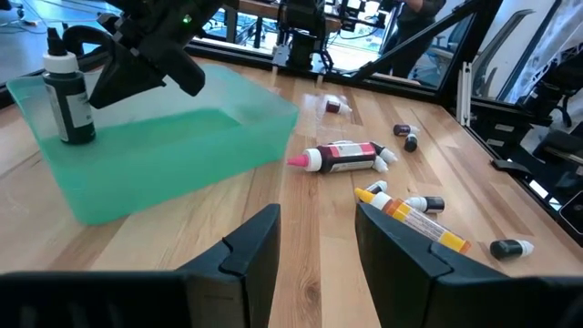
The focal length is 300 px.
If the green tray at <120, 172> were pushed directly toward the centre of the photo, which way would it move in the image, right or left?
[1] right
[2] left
[1] right
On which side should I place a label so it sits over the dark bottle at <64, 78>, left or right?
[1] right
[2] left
[2] left
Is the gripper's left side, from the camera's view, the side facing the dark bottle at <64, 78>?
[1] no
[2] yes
[2] yes
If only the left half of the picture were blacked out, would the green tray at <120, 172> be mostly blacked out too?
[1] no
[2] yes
[2] yes
